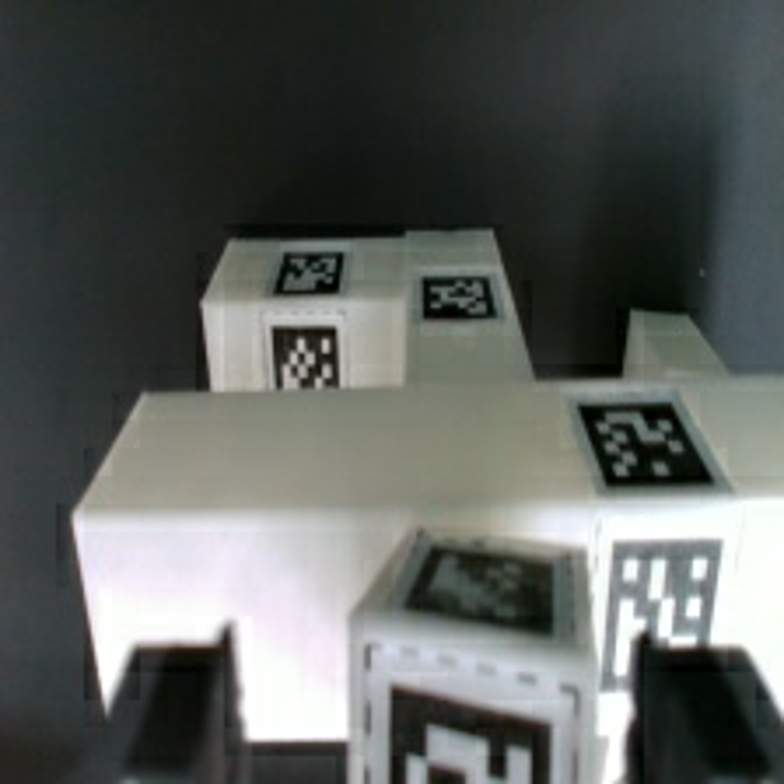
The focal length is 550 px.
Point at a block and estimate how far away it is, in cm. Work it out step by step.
Location: (470, 659)
Opposite edges: (355, 658), (593, 658)
Span in pixels = 593 - 355 = 238 px
Real span ≈ 3.0 cm
Depth = focal length · real span / span in pixels = 550 · 3.0 / 238 = 6.9 cm
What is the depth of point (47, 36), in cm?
17.7
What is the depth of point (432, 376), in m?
0.128
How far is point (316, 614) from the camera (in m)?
0.103
